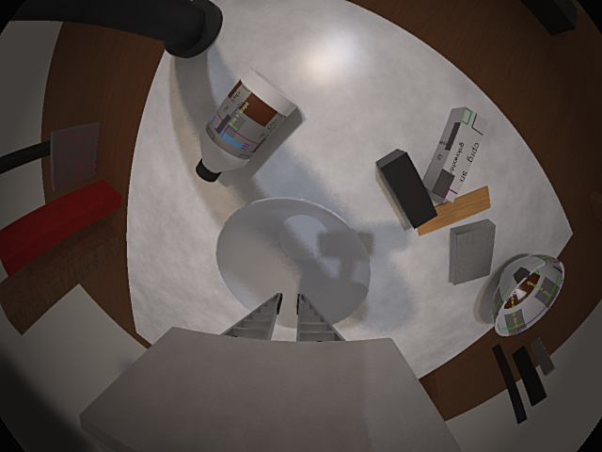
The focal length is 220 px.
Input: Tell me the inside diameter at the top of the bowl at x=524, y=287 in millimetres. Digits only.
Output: 135
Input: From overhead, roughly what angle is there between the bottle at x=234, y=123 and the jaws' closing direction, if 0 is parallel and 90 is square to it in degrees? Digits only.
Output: 46
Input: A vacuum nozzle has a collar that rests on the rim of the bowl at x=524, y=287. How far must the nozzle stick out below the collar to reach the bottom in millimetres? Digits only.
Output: 66
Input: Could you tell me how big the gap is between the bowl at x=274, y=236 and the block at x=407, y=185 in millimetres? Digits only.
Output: 58
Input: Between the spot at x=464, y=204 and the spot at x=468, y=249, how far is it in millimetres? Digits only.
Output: 57
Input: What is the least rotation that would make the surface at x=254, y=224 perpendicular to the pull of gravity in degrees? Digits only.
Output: 58
